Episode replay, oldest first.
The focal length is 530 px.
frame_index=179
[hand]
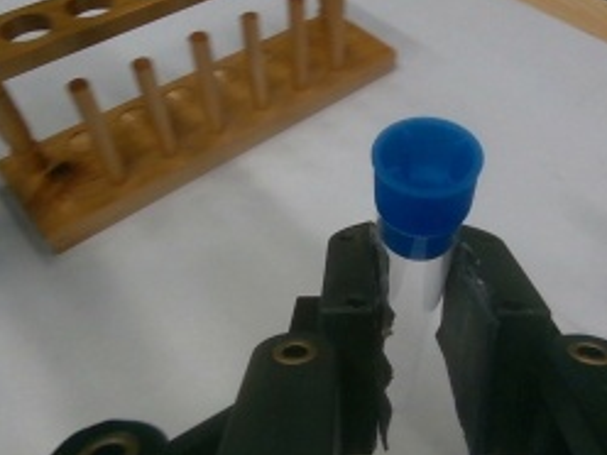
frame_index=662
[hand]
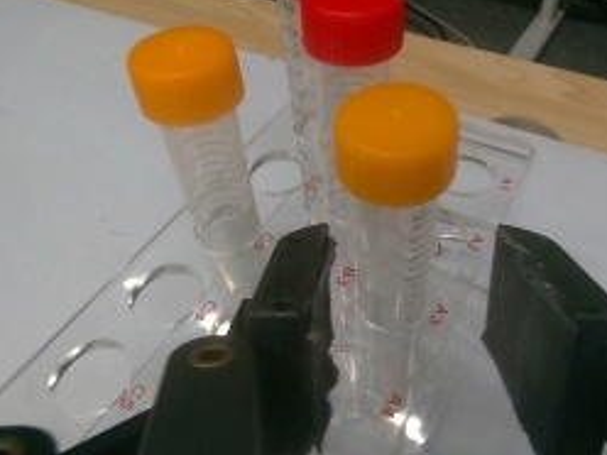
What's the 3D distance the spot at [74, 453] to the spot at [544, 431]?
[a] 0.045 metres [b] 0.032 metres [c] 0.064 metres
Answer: c
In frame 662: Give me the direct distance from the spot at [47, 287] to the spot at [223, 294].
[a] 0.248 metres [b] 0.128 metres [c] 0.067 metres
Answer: b
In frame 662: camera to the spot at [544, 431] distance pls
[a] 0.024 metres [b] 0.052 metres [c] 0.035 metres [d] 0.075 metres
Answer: d
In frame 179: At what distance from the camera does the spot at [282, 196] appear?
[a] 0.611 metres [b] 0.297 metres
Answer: b
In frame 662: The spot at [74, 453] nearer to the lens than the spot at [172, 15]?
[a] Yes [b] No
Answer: a
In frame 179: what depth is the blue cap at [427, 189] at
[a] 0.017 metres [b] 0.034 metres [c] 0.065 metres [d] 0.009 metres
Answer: c
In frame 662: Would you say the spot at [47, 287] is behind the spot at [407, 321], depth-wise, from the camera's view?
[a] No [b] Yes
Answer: b
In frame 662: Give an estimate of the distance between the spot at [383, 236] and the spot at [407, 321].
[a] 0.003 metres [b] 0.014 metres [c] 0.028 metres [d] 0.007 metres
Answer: c
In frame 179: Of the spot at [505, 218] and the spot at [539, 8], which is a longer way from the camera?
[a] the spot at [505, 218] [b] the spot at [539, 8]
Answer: b
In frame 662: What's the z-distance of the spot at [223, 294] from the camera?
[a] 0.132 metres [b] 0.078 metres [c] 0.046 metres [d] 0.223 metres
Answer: a
